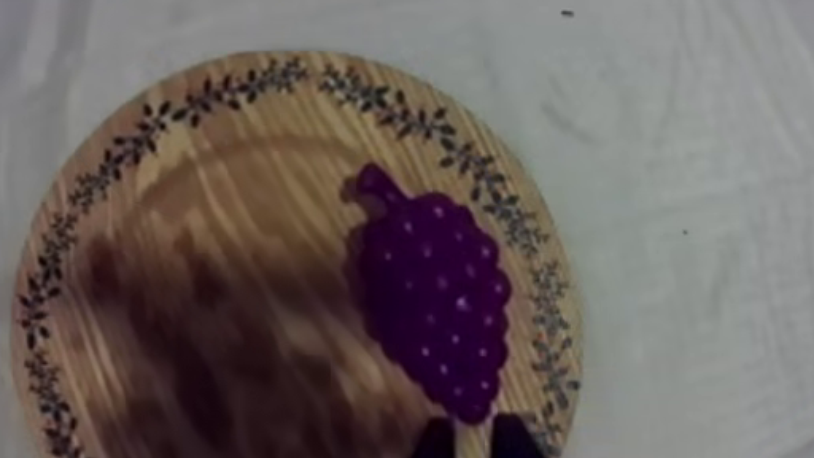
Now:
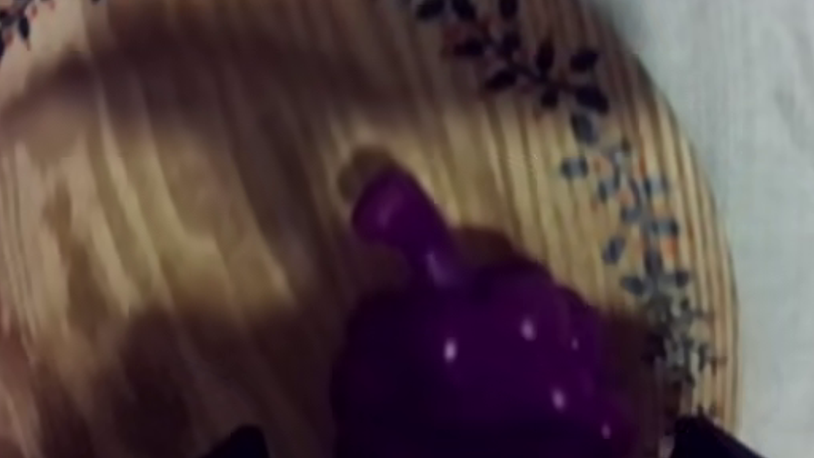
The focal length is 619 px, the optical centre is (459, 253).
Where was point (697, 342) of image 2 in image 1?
[531, 229]
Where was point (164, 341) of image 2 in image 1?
[257, 297]
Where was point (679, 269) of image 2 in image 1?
[510, 196]
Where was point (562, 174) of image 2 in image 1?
[441, 166]
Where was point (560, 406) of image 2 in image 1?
[461, 240]
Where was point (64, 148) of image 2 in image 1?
[184, 208]
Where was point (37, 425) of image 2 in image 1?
[172, 379]
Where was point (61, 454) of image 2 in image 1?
[189, 394]
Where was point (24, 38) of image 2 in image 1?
[153, 151]
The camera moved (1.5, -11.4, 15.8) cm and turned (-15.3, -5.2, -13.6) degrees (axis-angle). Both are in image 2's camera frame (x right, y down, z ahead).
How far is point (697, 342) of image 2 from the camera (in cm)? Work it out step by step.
In image 1: (531, 229)
Lens distortion: too large to triangulate
Depth: about 16.5 cm
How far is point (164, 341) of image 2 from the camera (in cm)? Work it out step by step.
In image 1: (257, 297)
Lens distortion: too large to triangulate
Depth: about 17.1 cm
